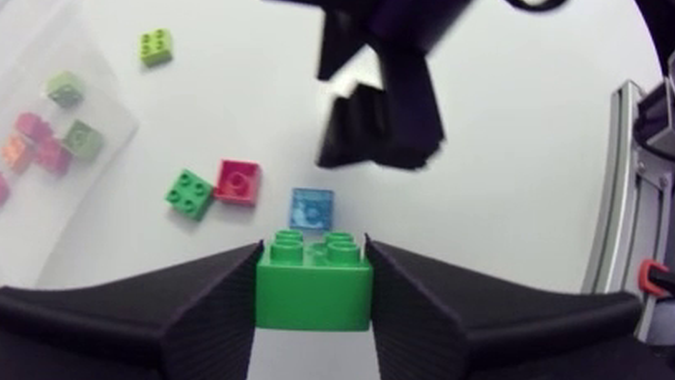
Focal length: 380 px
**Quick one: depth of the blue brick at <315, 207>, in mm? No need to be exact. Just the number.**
287

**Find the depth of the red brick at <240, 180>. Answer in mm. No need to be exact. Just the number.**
297

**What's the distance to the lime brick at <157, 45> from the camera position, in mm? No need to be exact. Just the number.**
327

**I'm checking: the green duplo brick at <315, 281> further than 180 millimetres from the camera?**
No.

